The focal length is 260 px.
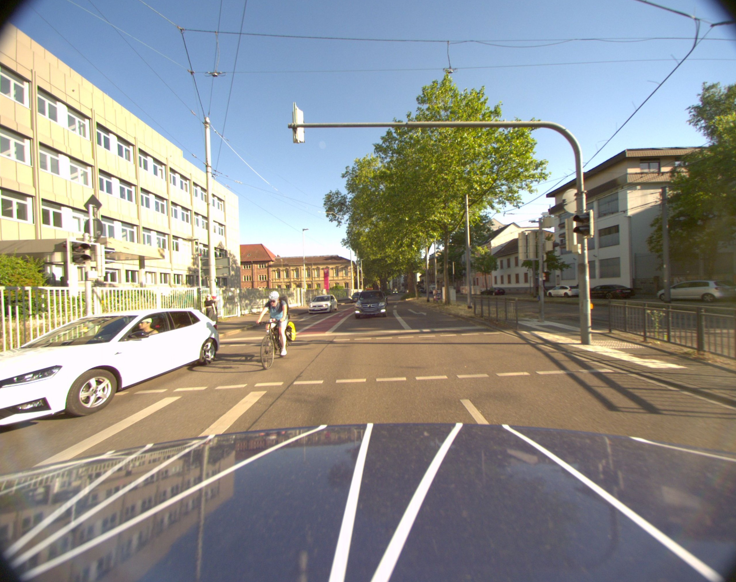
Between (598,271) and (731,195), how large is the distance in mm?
18885

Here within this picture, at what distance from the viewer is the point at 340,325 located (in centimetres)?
1312

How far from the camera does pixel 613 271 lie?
3065 cm

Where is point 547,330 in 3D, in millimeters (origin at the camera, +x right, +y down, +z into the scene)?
(6067, 1359, 8875)

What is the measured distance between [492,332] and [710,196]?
1949 cm

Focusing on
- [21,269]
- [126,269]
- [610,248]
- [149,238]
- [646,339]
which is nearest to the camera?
[646,339]

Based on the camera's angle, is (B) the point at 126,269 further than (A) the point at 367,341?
Yes

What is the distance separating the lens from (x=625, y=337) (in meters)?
7.23

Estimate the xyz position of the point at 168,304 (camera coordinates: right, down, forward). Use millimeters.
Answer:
(-10953, 744, 14561)

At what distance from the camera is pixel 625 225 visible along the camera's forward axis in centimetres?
2886

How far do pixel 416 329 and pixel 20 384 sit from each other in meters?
9.60

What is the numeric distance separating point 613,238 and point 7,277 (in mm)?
47386

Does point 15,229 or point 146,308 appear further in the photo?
point 15,229

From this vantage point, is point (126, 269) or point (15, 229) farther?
point (126, 269)

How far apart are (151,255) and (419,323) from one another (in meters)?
21.1

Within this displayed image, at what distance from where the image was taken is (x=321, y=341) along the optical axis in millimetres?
9171

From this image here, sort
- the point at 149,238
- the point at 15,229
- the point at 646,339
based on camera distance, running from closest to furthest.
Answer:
the point at 646,339
the point at 15,229
the point at 149,238

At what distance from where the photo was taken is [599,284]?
107 feet

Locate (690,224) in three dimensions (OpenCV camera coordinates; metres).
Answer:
(28.60, -5.90, 23.20)

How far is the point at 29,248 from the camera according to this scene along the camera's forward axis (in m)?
16.9

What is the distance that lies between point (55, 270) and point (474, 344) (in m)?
33.7

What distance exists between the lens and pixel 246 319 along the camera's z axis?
17801 mm

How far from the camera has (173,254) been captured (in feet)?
119
